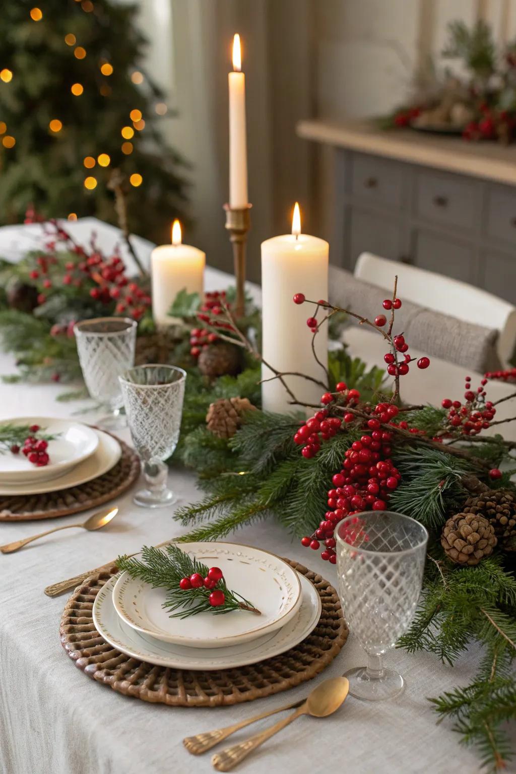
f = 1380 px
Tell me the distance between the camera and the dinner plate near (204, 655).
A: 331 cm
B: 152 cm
B
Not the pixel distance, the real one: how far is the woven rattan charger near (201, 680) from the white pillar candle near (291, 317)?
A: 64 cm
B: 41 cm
A
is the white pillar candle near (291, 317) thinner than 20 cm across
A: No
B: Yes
B
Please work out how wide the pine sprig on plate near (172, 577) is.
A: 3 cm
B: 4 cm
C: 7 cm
C
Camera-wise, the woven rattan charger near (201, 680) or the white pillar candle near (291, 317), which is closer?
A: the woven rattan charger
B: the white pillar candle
A
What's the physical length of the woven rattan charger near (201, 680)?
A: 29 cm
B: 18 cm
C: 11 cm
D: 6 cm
A
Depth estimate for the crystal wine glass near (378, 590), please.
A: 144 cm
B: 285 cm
A
